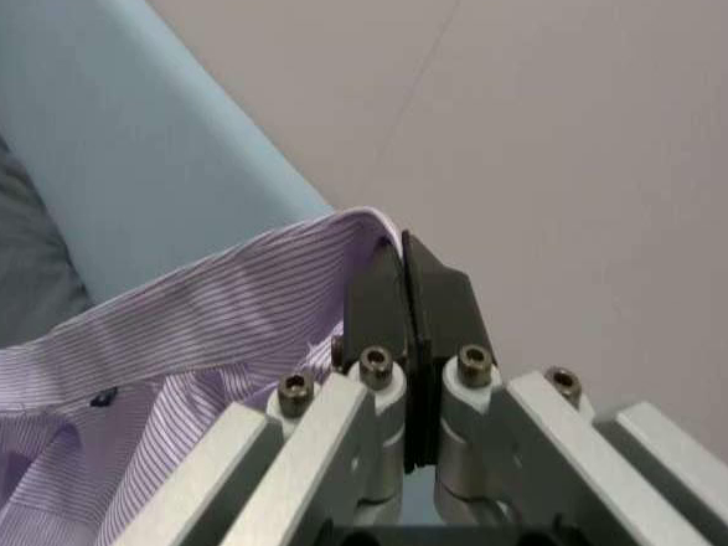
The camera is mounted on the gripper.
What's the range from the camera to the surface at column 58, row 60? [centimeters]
92.4

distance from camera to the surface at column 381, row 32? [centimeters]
71.7

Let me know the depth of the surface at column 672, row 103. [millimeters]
535

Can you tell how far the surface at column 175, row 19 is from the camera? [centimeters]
94.4

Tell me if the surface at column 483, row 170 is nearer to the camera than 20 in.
No

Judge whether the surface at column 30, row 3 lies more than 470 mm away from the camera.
Yes

